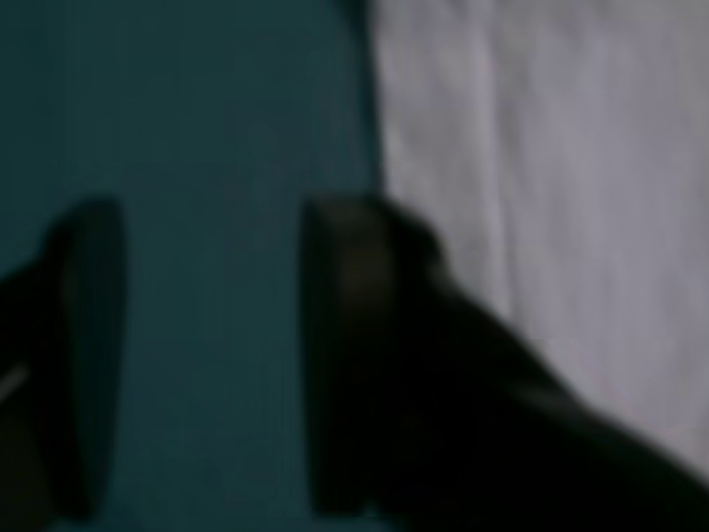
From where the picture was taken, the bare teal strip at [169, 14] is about 7.6 in away.
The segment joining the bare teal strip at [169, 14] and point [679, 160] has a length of 5.5 in.
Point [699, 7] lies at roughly 8.9 in from the camera.
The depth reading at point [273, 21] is 7.8 in.
